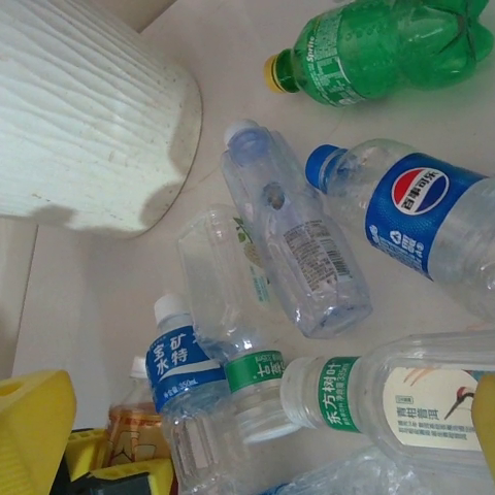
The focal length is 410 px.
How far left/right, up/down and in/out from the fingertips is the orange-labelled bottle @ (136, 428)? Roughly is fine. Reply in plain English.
Looks like 10cm to the left, 19cm down and 14cm forward.
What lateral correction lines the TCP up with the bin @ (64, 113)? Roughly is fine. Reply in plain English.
Looks like 17cm to the left.
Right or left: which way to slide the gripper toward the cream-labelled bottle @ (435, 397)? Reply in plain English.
Going by the photo, right.
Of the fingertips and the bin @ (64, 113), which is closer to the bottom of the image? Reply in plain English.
The fingertips are closer to the bottom edge than the bin @ (64, 113).
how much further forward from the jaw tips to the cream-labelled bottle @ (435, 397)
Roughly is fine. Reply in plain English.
Approximately 5cm.
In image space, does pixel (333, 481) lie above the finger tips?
No.
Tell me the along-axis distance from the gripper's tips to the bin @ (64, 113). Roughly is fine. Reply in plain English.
Approx. 26cm.
